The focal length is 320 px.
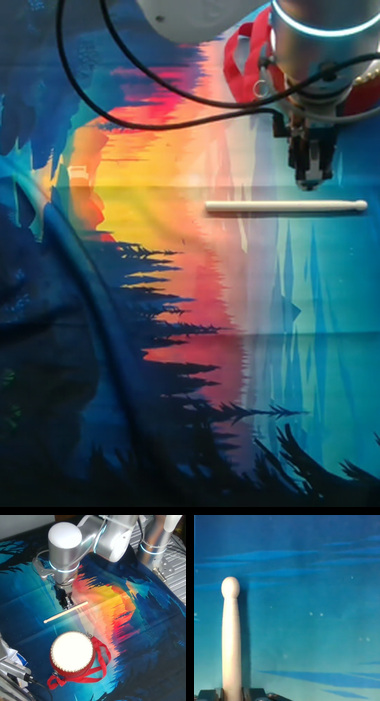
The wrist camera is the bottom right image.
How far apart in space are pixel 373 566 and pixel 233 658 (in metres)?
0.141

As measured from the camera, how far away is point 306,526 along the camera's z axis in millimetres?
273

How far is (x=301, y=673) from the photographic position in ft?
0.894

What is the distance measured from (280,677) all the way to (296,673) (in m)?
0.013

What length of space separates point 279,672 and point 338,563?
0.338 feet

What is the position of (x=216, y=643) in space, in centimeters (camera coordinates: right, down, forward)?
(-5.8, 2.9, 26.1)

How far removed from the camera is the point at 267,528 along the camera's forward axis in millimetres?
268

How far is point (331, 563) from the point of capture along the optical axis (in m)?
0.276

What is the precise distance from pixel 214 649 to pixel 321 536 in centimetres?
12.8

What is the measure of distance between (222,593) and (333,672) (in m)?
0.112

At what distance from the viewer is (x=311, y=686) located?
0.899 feet

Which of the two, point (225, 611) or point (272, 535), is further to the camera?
point (272, 535)

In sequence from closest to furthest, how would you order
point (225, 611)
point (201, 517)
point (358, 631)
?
point (225, 611), point (201, 517), point (358, 631)

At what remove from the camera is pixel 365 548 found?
0.280 m

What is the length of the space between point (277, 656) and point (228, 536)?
0.352ft

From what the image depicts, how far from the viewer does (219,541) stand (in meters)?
0.261

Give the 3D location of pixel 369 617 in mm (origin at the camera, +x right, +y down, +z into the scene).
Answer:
(67, 7, 280)

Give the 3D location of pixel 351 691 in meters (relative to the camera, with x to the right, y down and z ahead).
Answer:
(0.052, 0.069, 0.279)

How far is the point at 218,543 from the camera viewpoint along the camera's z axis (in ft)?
0.857

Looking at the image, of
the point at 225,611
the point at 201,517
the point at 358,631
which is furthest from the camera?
the point at 358,631

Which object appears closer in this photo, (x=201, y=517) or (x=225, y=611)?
(x=225, y=611)

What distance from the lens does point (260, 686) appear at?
10.52 inches
